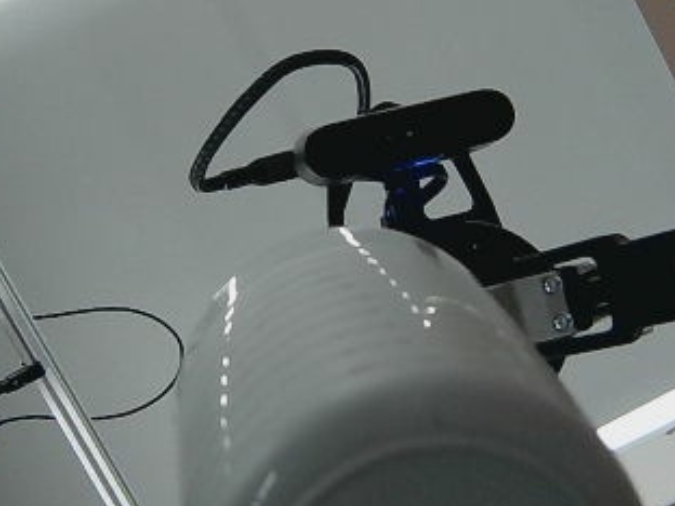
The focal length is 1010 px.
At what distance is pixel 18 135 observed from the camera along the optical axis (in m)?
2.537

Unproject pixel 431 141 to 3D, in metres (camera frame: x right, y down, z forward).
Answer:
(0.036, -0.043, 0.388)

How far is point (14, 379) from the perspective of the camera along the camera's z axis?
4.399 feet

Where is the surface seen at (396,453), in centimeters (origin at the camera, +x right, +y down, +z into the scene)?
(0.7, 2.4, 12.3)

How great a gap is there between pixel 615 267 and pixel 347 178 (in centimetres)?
11.0

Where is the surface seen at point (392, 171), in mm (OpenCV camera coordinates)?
(21, -31, 384)

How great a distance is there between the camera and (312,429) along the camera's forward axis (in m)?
0.127

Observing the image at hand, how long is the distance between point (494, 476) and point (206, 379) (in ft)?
0.185

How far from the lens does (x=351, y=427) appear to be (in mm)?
125

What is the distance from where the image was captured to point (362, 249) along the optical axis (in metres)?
0.179

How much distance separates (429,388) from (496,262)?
9.40 inches

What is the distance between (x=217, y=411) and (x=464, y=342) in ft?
0.126

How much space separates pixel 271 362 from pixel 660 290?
20.3cm

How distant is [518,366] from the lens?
137 millimetres

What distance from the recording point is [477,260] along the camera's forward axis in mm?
361

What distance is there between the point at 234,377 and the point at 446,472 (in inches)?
1.65

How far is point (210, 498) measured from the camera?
134 millimetres

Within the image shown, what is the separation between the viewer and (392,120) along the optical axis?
15.23 inches
